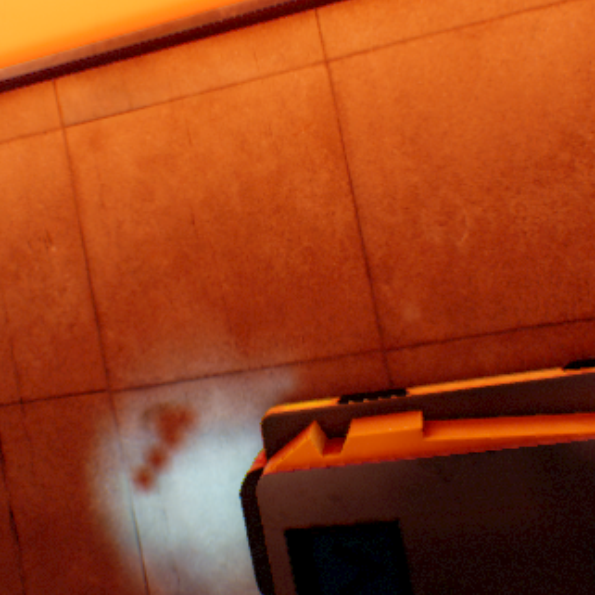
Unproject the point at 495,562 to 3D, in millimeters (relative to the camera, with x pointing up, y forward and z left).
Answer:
(-959, 2465, -742)

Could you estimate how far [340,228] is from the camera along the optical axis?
3.01 m

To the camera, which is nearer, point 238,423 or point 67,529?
point 238,423

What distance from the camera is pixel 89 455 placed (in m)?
3.51

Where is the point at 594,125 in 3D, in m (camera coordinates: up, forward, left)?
(0.82, 2.70, -1.39)

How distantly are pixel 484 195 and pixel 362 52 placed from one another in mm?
933

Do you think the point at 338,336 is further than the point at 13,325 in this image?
No

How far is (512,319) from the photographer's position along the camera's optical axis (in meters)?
2.94

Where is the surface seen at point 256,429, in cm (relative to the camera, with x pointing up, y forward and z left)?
(-65, 329, 22)

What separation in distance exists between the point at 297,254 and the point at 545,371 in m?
1.26

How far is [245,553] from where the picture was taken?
3.43 metres

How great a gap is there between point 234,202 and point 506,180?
4.50 ft

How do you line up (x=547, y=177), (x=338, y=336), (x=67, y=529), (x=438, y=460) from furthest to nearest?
(x=67, y=529) > (x=338, y=336) > (x=547, y=177) > (x=438, y=460)

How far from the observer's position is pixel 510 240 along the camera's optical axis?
9.41 ft

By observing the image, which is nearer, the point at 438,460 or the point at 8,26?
the point at 438,460

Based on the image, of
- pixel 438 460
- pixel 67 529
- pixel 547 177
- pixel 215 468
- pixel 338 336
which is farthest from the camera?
pixel 67 529

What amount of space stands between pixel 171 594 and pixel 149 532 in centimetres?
34

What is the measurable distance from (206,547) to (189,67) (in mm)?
2573

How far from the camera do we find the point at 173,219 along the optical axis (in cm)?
318

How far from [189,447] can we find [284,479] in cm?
97

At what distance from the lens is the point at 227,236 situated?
314 cm

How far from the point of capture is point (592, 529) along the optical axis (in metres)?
2.37

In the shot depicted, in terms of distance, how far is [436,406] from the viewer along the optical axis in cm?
261
